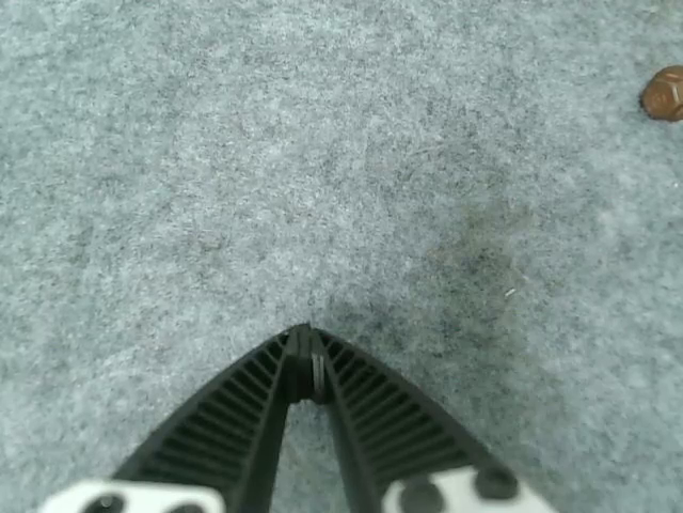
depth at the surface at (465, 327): 0.16 m
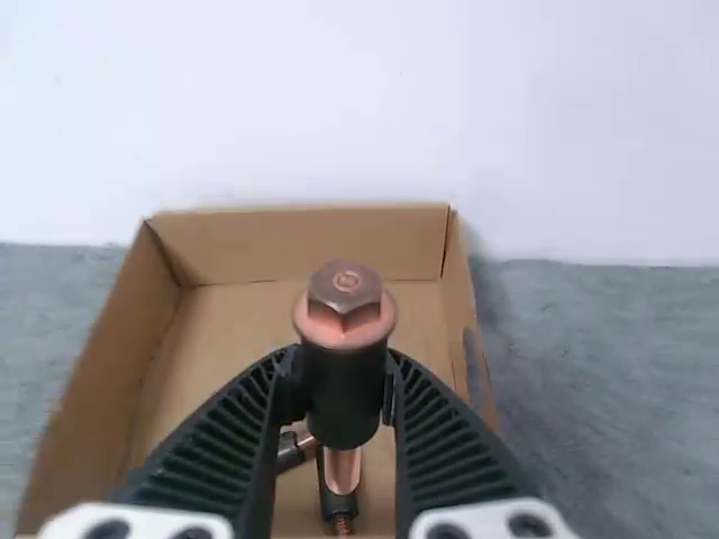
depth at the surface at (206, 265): 0.35 m
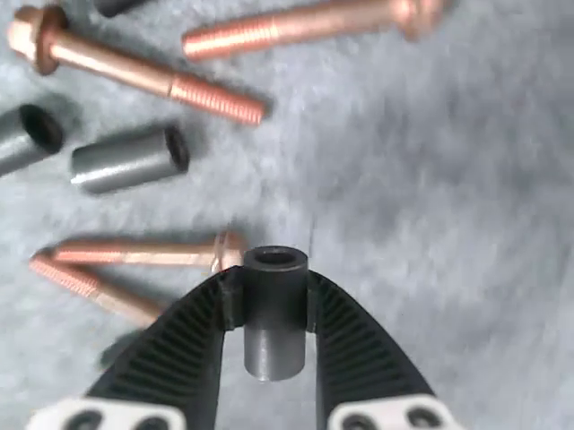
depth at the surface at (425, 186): 0.15 m
